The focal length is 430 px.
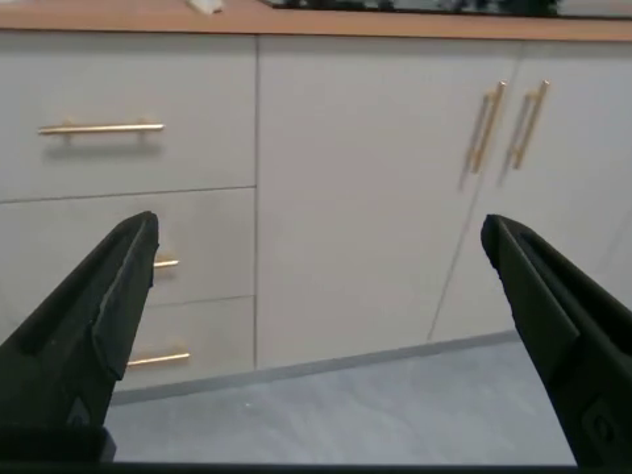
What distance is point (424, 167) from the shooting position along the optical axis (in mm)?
728

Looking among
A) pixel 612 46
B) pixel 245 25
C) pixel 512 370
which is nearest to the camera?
pixel 245 25

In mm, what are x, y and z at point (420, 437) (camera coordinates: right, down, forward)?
(223, 431, 941)

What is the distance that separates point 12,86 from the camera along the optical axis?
47.6 centimetres

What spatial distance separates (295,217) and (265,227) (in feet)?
0.168

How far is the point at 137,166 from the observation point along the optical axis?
0.574 meters

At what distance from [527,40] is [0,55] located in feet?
2.237

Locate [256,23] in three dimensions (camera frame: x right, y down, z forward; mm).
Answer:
(-72, -255, 513)

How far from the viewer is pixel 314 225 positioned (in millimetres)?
724

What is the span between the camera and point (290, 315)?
32.80 inches

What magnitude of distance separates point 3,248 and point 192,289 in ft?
0.918

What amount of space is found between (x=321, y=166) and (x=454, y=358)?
721 mm

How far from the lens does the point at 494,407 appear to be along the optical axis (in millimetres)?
1027

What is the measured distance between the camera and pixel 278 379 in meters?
1.006

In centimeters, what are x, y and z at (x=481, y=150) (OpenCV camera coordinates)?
(27.4, -14.3, 73.7)

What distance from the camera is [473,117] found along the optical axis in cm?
69.8

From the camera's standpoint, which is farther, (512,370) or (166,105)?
(512,370)

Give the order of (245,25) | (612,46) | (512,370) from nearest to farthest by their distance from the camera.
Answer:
(245,25), (612,46), (512,370)

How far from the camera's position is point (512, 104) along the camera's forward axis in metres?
0.704

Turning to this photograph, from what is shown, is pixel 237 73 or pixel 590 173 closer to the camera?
pixel 237 73

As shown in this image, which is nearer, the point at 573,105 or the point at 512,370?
the point at 573,105

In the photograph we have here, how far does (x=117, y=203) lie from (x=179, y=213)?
87mm

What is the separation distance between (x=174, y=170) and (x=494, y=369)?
3.065 ft
